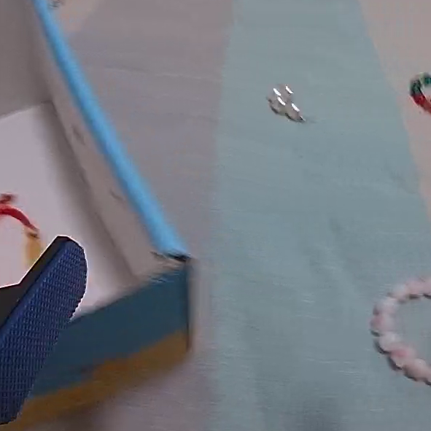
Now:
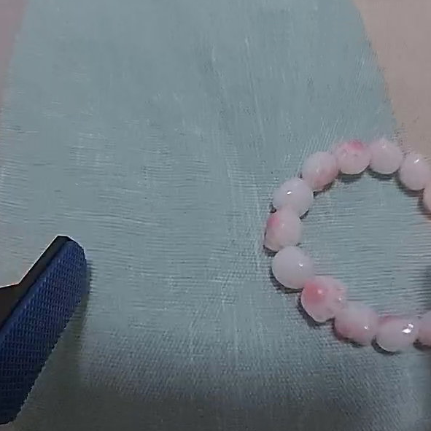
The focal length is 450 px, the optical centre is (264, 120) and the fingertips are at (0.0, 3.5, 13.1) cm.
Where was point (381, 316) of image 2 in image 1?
[430, 364]
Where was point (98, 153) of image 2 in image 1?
[282, 278]
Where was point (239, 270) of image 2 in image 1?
[361, 343]
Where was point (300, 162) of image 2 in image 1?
[390, 288]
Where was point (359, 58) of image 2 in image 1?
[422, 227]
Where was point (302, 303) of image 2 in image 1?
[393, 359]
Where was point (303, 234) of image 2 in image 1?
[393, 325]
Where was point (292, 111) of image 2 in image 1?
[386, 259]
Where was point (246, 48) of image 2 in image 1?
[360, 218]
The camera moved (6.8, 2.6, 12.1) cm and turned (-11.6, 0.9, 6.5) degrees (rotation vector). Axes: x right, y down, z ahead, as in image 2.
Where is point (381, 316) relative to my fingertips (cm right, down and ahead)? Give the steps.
Match in image 1: (430, 364)
Lens distortion: too large to triangulate
Depth by eye: about 11.4 cm
Right of the camera: about 3.3 cm
Down from the camera: about 5.5 cm
Offset = (right, down, depth) - fingertips = (3.3, 5.5, 11.4) - (0.0, 3.5, 13.1) = (3.3, 2.0, -1.7) cm
Would closing now pinch that exact spot? maybe
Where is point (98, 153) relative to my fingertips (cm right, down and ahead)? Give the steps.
Match in image 1: (282, 278)
Lens distortion: small
Corrected for the turn = (282, 278) rotated by (11.6, -0.9, -6.5) degrees = (286, 179)
Parallax in x = 286 - 98 = 188 px
Pixels from centre = 286 - 264 = 22 px
Depth = (focal length * move right - pixels from centre * move ahead) / parallax = (450 * 6.8 - 22 * 12.1) / 188 = (3060 - 266.2) / 188 = 2793.8 / 188 = 14.9 cm
Right of the camera: about -5.8 cm
Down from the camera: about 1.2 cm
Offset = (right, down, depth) - fingertips = (-5.8, 1.2, 14.9) - (0.0, 3.5, 13.1) = (-5.8, -2.3, 1.8) cm
Would closing now pinch that exact spot? no
